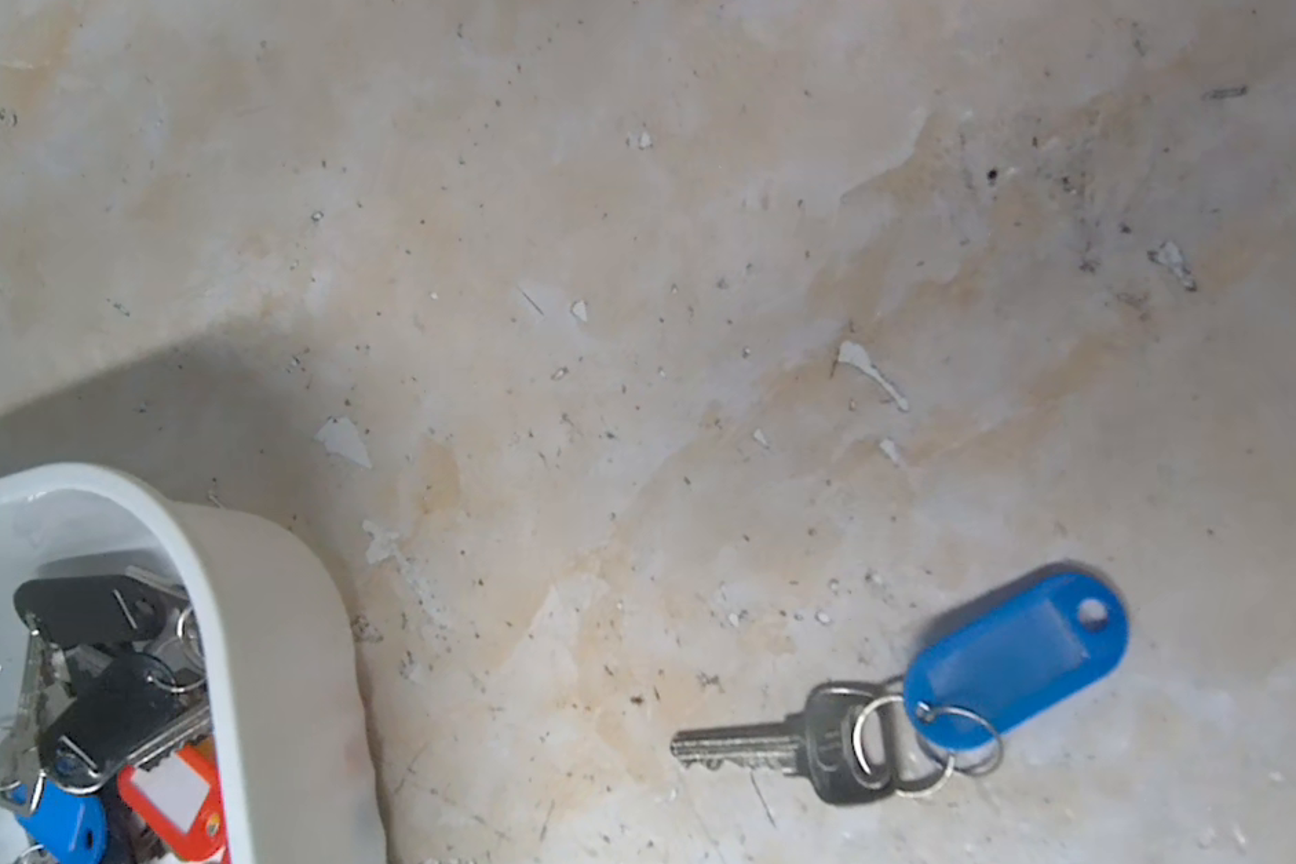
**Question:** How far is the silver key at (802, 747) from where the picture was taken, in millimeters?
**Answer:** approx. 212 mm

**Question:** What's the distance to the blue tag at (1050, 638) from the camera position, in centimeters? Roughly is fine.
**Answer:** approx. 19 cm

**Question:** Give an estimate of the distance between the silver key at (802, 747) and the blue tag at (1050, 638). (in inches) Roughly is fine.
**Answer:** approx. 2 in

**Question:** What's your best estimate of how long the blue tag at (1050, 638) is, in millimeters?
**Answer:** approx. 48 mm

